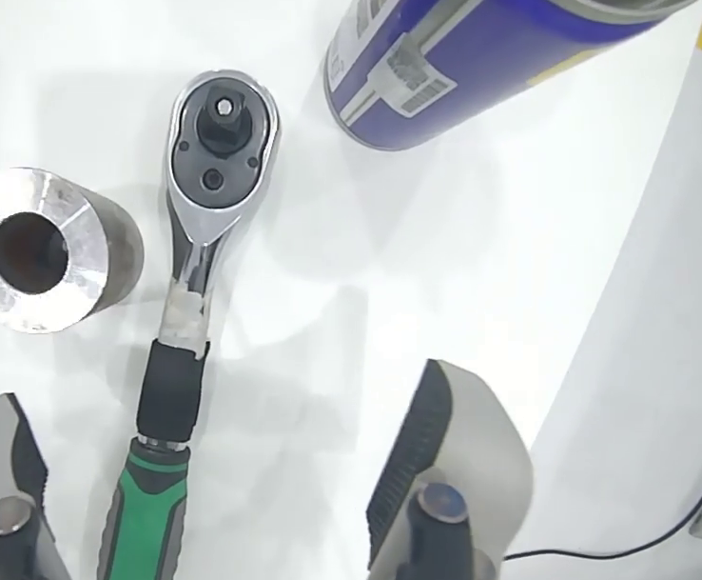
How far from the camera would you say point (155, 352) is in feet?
0.464

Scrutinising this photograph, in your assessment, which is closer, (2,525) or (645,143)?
(2,525)

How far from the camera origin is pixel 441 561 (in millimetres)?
72

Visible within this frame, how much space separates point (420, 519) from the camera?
78 mm

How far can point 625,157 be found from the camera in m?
0.191

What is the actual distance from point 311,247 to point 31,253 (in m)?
0.090

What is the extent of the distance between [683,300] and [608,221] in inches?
36.57

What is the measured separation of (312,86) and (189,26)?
43 millimetres

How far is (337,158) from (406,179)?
0.083 ft

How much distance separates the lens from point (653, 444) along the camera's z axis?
98.4cm

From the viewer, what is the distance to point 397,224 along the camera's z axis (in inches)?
6.77

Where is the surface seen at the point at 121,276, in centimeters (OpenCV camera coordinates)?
(-6.5, -0.4, 12.2)

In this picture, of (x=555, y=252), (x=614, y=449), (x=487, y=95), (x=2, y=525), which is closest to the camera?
(x=2, y=525)

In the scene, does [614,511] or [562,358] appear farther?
[614,511]

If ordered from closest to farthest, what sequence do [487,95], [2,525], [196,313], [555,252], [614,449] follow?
[2,525]
[487,95]
[196,313]
[555,252]
[614,449]

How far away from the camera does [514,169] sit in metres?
0.180

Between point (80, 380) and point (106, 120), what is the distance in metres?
0.091

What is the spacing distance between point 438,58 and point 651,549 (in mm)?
1250

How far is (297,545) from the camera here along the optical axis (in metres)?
0.177

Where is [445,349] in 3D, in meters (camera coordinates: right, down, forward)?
(0.035, 0.023, 0.183)

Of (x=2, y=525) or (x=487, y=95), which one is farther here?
(x=487, y=95)

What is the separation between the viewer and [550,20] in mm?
79

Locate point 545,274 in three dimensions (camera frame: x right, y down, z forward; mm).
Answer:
(70, -4, 189)
